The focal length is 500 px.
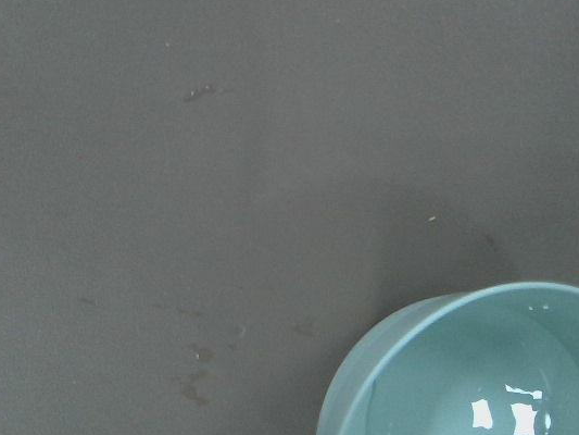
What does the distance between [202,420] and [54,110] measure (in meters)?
0.12

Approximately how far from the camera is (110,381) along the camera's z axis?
0.18m

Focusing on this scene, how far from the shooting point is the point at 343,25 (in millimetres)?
180

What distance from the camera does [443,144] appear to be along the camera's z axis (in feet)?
0.61

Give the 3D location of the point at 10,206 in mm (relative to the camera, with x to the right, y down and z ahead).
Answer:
(-97, -4, 174)

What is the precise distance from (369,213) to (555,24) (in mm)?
100

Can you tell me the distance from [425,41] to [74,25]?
0.410 feet

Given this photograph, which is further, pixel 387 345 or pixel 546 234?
pixel 546 234

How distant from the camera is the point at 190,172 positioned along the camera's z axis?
0.18 m

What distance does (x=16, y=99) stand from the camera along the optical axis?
173mm

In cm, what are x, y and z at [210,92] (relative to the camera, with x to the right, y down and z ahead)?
(-2.8, -4.4, 17.8)

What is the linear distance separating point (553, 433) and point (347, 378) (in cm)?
8.2

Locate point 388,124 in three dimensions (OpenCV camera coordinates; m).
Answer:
(0.036, -0.034, 0.184)

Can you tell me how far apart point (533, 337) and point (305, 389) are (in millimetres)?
84

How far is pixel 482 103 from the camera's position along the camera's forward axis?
0.19 meters

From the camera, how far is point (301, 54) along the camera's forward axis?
0.590ft

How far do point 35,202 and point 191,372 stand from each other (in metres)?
0.08

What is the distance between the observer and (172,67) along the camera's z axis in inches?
6.94

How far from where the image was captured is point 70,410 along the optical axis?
0.589 feet
